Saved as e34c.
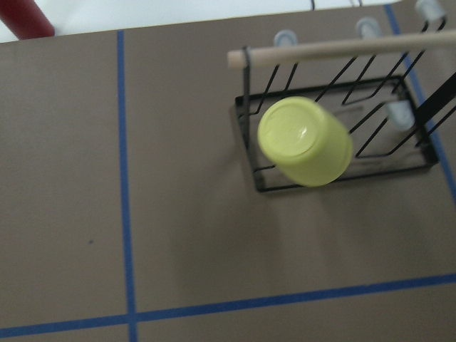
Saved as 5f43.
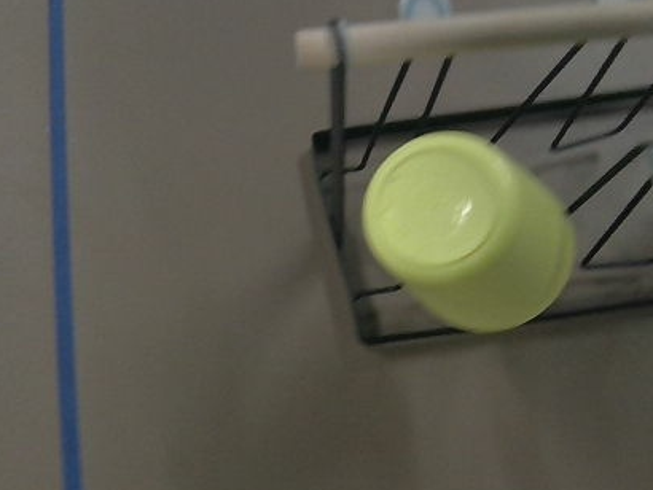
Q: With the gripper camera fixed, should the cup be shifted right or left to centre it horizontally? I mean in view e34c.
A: left
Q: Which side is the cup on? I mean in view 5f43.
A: right
